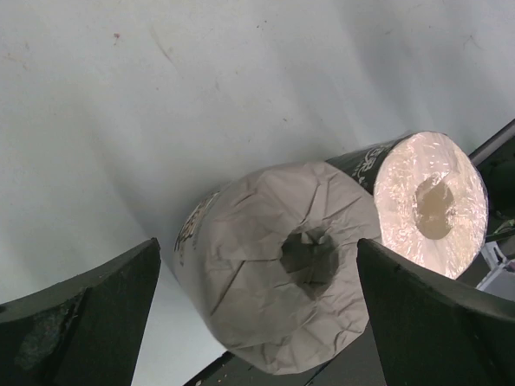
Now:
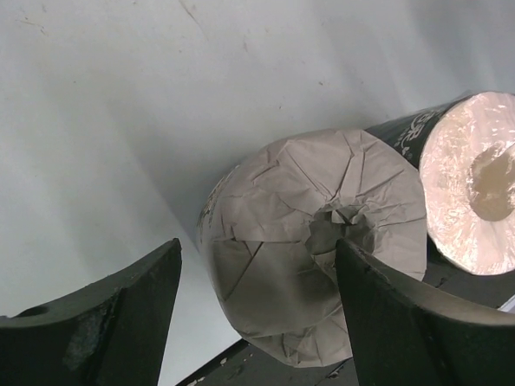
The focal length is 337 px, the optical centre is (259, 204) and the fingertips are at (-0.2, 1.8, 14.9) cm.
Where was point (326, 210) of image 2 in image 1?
[297, 232]
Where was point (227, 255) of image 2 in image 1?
[213, 274]
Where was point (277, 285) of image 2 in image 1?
[257, 299]
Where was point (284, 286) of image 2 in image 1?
[264, 300]
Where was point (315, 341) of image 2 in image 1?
[291, 349]
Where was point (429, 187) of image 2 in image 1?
[382, 211]
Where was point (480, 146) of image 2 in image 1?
[421, 176]
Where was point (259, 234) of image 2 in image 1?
[241, 253]
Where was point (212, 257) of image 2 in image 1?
[198, 276]
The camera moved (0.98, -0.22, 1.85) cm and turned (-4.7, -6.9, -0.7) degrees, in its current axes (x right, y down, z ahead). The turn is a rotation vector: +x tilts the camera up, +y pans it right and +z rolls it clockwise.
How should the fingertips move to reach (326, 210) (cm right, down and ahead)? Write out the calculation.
In image 1: (297, 232)
Lens distortion: small
Corrected for the turn = (297, 232) rotated by (4.7, 6.9, 0.7) degrees = (338, 205)
Disparity in x = 338 - 326 = 12 px
Pixels from centre = 338 - 259 = 79 px
Depth = (focal length · move right - pixels from centre · move ahead) / disparity = (337 · 0.98 - 79 · 1.85) / 12 = (330.26 - 146.15) / 12 = 184.11 / 12 = 15.3 cm
Right of the camera = (x - centre x) · depth / focal length = (326 - 259) · 15.3 / 337 = 3.0 cm
Down from the camera = (y - centre y) · depth / focal length = (210 - 204) · 15.3 / 337 = 0.3 cm
From the fingertips = (right, down, depth) - fingertips = (3.0, 0.3, 15.3) - (-0.2, 1.8, 14.9) = (3.2, -1.5, 0.4) cm
If I closed now, would that point be between the fingertips? maybe
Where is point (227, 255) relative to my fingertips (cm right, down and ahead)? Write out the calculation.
In image 1: (213, 274)
Lens distortion: small
Corrected for the turn = (213, 274) rotated by (4.7, 6.9, 0.7) degrees = (254, 245)
Disparity in x = 254 - 227 = 27 px
Pixels from centre = 254 - 259 = -5 px
Depth = (focal length · move right - pixels from centre · move ahead) / disparity = (337 · 0.98 - (-5) · 1.85) / 27 = (330.26 - (-9.25)) / 27 = 339.51 / 27 = 12.6 cm
Right of the camera = (x - centre x) · depth / focal length = (227 - 259) · 12.6 / 337 = -1.2 cm
Down from the camera = (y - centre y) · depth / focal length = (255 - 204) · 12.6 / 337 = 1.9 cm
From the fingertips = (right, down, depth) - fingertips = (-1.2, 1.9, 12.6) - (-0.2, 1.8, 14.9) = (-1.0, 0.1, -2.3) cm
If I closed now, would that point be between the fingertips? maybe
